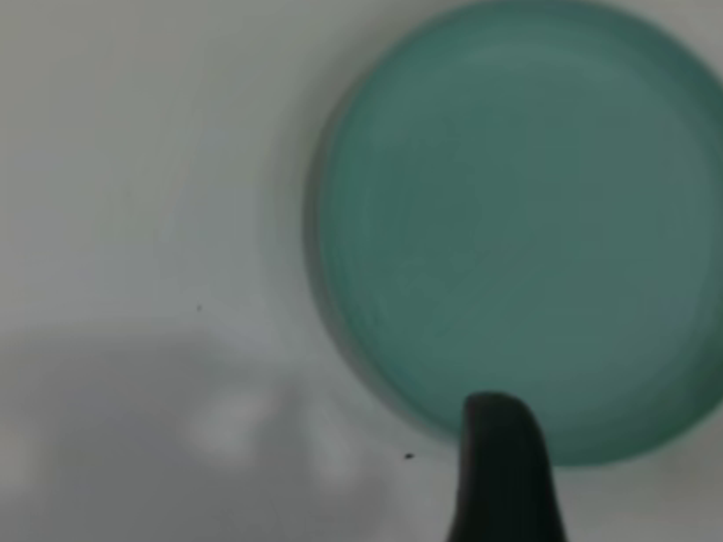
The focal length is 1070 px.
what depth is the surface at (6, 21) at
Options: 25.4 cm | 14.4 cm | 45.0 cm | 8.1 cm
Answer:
45.0 cm
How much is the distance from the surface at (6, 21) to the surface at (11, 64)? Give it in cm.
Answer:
1.9 cm.
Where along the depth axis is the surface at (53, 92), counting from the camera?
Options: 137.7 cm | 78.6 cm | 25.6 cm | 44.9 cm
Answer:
44.9 cm
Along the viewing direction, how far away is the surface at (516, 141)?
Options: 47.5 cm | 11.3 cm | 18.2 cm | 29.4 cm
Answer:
47.5 cm
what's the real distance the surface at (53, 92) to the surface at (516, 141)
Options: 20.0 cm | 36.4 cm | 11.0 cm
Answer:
20.0 cm
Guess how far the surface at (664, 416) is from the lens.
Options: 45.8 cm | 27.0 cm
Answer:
45.8 cm
